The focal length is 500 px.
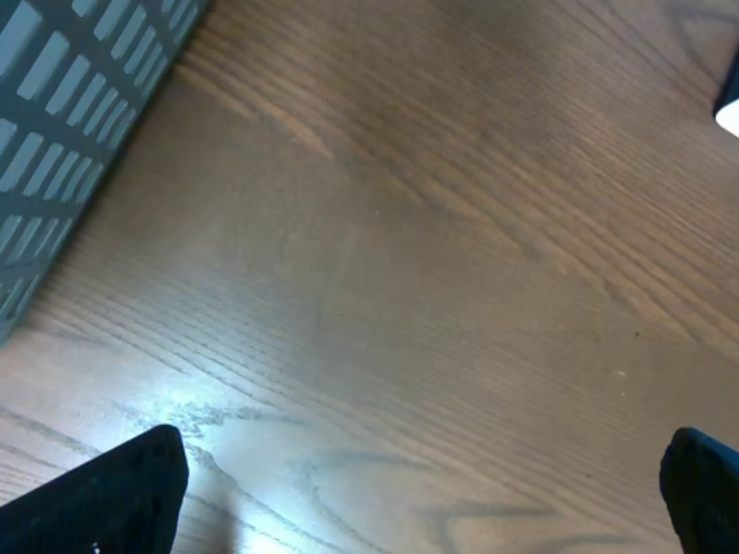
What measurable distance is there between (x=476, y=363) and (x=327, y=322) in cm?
12.1

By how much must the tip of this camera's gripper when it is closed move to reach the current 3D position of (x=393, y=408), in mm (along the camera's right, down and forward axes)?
(10, 66, 285)

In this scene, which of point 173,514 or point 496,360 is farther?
point 496,360

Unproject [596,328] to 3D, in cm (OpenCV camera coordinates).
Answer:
(19.0, 4.3, 40.0)

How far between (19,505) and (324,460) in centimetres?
32.3

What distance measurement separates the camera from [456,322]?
385 millimetres

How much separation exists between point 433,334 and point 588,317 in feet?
0.441

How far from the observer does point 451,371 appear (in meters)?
0.385

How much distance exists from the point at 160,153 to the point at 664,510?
49.8 centimetres

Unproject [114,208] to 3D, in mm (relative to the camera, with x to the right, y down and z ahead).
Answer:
(-169, -46, 353)

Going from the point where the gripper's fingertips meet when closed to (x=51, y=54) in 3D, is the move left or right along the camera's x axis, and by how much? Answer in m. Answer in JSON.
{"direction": "left", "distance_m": 0.158}

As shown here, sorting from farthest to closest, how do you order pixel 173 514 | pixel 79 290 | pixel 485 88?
pixel 485 88 > pixel 79 290 > pixel 173 514

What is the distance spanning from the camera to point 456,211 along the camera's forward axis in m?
0.383

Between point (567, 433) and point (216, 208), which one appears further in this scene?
point (567, 433)

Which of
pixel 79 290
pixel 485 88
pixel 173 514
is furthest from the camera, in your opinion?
pixel 485 88

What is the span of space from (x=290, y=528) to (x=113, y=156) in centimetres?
28.7

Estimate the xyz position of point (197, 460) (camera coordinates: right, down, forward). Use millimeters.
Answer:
(-119, 129, 363)

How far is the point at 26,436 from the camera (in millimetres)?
349

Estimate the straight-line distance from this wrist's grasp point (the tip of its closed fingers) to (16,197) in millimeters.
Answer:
281

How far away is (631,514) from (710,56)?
0.408m

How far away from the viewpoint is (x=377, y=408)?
37.8 centimetres

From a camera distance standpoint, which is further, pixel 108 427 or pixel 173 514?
pixel 108 427

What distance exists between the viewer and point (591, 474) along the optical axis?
40.3 cm

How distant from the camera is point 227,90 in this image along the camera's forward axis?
1.181 ft

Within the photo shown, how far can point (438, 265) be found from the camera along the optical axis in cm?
38.2

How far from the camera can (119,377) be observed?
355 mm

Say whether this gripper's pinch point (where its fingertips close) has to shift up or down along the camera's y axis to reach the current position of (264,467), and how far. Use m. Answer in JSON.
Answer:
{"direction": "down", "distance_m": 0.103}
